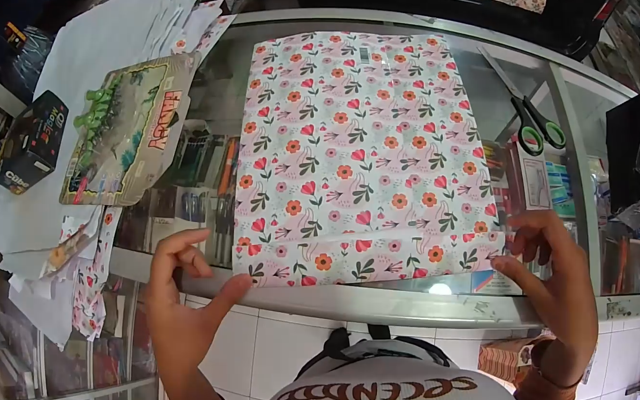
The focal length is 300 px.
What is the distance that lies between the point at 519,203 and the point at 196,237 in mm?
475

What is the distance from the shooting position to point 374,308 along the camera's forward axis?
22.7 cm

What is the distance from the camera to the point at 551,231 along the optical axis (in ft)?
0.57

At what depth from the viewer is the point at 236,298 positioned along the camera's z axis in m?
0.23

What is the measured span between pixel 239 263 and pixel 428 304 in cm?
16.2

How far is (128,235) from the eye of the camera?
47.6 cm

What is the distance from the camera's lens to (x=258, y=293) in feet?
0.78

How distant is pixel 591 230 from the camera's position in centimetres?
22.3

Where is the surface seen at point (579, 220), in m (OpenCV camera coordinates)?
(0.290, 0.016, 0.239)

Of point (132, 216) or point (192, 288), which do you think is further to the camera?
point (132, 216)

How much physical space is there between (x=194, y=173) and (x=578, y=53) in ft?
5.38

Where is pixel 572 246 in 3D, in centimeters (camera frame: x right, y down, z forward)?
(19.1, 3.1, 16.2)

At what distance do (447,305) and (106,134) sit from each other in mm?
401

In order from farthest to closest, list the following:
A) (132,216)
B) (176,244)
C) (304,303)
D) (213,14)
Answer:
1. (132,216)
2. (213,14)
3. (304,303)
4. (176,244)

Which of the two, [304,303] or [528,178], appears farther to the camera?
[528,178]

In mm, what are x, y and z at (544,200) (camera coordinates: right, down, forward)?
(378, -7, 398)

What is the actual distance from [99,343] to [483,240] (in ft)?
4.62

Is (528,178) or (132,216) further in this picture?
(132,216)

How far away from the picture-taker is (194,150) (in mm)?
546

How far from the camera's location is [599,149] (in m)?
0.25

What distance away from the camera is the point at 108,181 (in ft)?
0.93

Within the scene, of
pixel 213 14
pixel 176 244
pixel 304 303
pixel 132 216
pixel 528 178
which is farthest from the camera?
pixel 132 216

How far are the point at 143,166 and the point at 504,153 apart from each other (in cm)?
57.0
